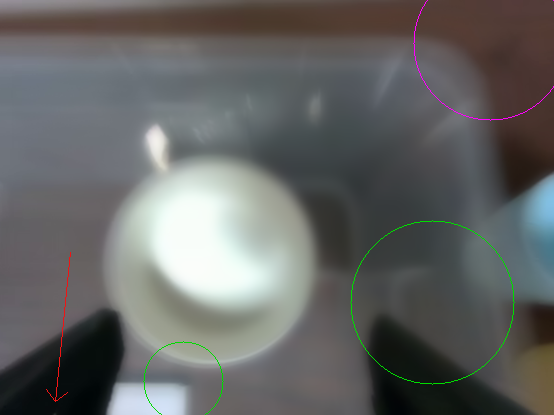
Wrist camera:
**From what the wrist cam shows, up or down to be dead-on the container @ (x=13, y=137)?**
up

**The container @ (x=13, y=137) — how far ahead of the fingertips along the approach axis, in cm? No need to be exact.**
15

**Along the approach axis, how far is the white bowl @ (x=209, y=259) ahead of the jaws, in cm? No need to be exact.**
12

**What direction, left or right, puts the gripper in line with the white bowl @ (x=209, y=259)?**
left

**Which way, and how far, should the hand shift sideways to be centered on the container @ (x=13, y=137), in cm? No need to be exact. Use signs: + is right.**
-14

